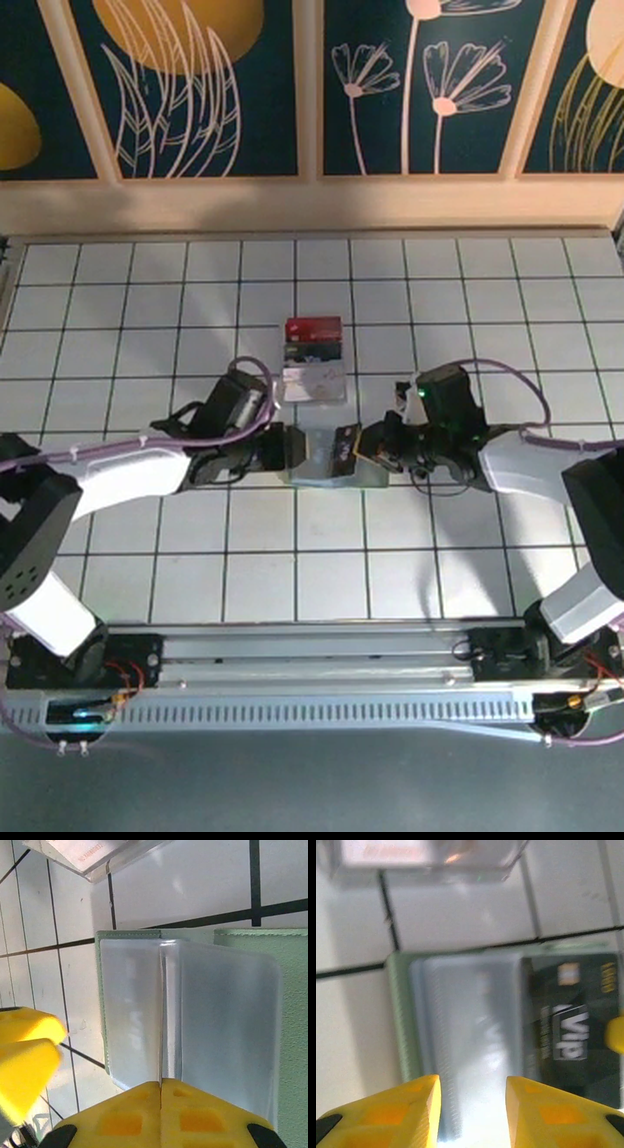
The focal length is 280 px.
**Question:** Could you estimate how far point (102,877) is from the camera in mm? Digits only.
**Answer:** 181

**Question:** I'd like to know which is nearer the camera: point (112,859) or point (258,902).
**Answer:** point (258,902)

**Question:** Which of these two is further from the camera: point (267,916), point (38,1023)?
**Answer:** point (38,1023)

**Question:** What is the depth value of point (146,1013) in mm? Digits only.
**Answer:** 145

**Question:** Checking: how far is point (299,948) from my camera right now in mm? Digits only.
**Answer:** 94

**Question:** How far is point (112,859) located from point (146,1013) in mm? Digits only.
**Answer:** 97

